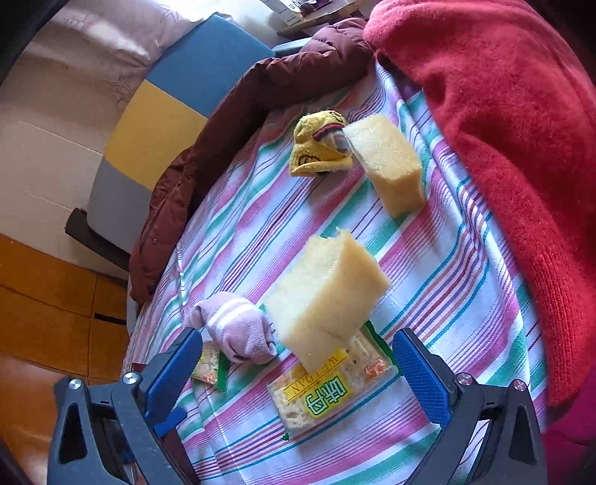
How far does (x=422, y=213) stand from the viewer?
15.0 centimetres

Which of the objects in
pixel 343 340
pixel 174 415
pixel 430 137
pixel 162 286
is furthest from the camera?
pixel 162 286

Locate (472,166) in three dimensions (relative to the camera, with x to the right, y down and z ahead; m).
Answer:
(0.119, -0.064, 0.113)

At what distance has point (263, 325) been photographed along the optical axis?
196 millimetres

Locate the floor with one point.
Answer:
(41, 299)

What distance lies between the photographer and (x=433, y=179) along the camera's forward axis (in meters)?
0.139

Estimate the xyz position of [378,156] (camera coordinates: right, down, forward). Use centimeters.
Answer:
(5.0, -6.4, 12.5)

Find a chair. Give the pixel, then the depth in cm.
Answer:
[157,123], 64.1 cm

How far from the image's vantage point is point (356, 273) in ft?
0.382

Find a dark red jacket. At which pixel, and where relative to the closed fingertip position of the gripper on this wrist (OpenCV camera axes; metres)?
(238, 101), offset (-0.092, -0.285, 0.156)

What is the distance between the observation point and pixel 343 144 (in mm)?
185

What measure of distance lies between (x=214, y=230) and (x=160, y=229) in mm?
156

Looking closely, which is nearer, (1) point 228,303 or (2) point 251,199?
(1) point 228,303

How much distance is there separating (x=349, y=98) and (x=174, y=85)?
76.2 centimetres

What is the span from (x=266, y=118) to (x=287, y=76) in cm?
13.7

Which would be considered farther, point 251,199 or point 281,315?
point 251,199

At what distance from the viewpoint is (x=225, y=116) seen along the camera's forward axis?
11.97 inches

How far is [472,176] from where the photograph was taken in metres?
0.116

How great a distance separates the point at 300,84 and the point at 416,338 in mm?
321

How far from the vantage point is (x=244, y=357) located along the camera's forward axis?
0.632ft
